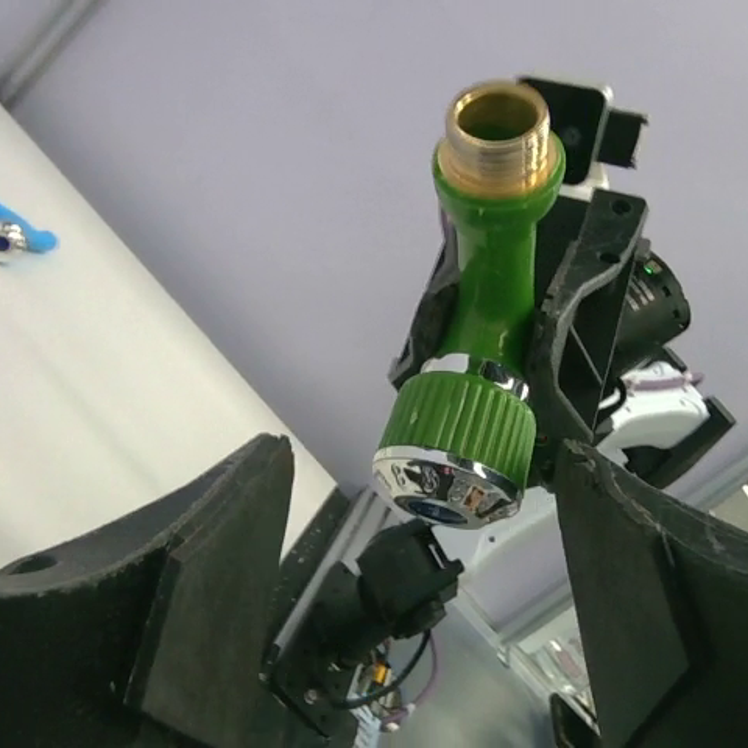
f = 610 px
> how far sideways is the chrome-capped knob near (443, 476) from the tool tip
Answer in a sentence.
The side-to-side move that centers the gripper on the chrome-capped knob near (443, 476) is 0.5 cm right.
